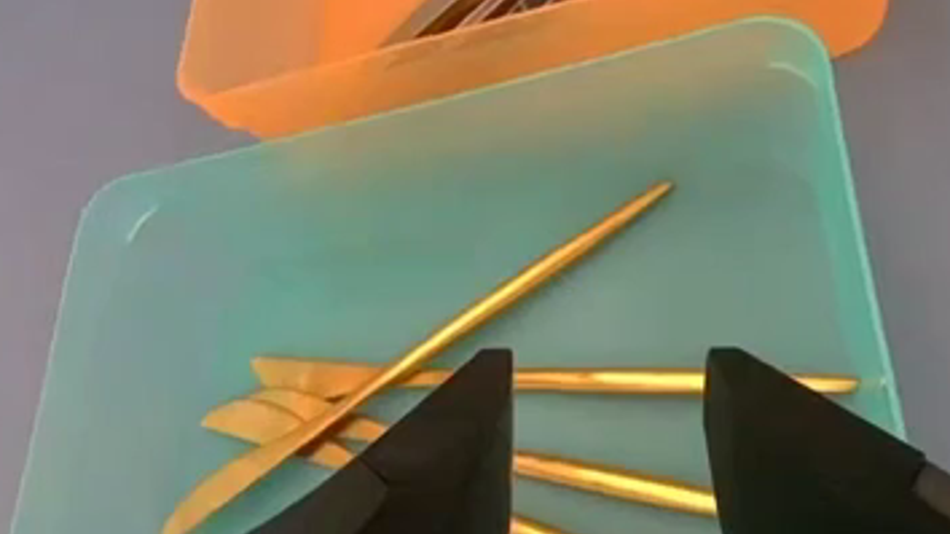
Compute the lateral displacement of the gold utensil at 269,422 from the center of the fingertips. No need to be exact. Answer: Left 10 cm.
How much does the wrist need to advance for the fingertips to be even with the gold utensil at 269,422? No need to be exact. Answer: 17 cm.
